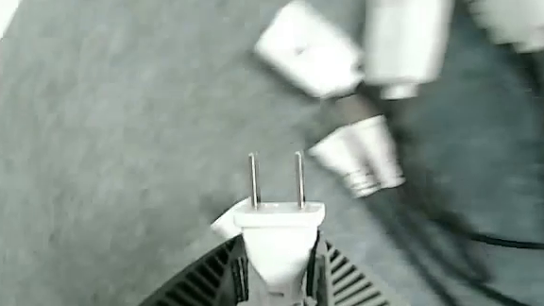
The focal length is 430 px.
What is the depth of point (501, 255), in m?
0.228
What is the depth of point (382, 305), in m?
0.096
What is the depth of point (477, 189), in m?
0.229
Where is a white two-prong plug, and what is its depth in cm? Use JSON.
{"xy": [278, 230], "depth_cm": 12.9}
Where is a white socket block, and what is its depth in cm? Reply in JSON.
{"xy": [314, 54], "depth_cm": 22.3}
